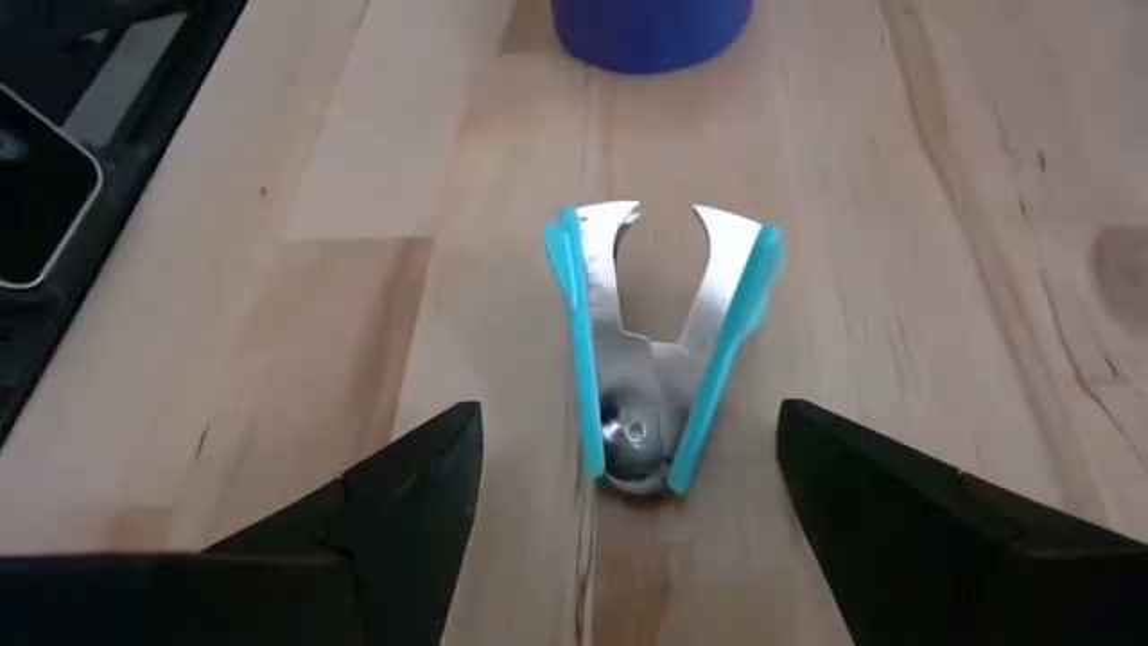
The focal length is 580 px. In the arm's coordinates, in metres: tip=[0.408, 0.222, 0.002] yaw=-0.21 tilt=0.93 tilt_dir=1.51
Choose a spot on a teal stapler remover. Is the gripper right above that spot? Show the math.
Teal stapler remover: pixel (660, 350)
Going straight down, the gripper lands at: (643, 421)
Offset right in the picture ≈ 0.005 m
Offset up in the picture ≈ 0.012 m
Picture right, in the arm's axes = (cos(yaw), sin(yaw)) = (cos(-0.21), sin(-0.21)) = (0.978, -0.208)
Picture up, in the arm's axes = (-sin(yaw), cos(yaw)) = (0.208, 0.978)
Move = offset right · picture right + offset up · picture up = 0.005 · (0.978, -0.208) + 0.012 · (0.208, 0.978) = (0.007, 0.011) m
New position = tip + move = (0.408, 0.222) + (0.007, 0.011) = (0.415, 0.233) m
Distance to move = √(0.007² + 0.011²) = 0.013 m
Lined up (within 0.02 m)? 0.013 < 0.02, so yes
